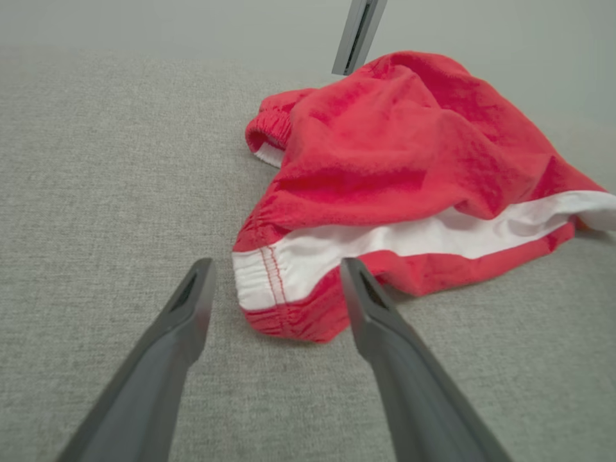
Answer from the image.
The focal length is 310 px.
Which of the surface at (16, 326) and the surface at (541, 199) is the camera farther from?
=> surface at (541, 199)
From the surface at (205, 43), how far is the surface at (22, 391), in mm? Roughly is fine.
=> 685
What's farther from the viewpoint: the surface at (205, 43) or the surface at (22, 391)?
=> surface at (205, 43)
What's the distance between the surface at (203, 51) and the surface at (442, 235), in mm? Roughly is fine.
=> 647
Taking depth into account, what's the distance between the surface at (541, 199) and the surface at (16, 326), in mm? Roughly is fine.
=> 288
